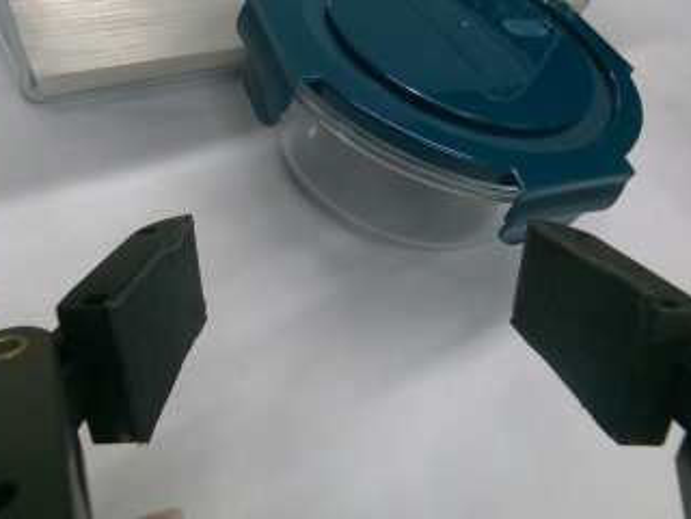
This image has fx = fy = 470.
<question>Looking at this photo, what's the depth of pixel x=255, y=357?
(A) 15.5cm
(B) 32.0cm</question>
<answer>A</answer>
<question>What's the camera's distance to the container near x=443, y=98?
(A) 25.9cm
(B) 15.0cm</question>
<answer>B</answer>
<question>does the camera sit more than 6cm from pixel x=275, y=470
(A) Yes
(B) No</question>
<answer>A</answer>
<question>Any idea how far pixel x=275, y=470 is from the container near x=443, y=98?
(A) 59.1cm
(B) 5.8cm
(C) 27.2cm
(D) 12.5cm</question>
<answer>D</answer>
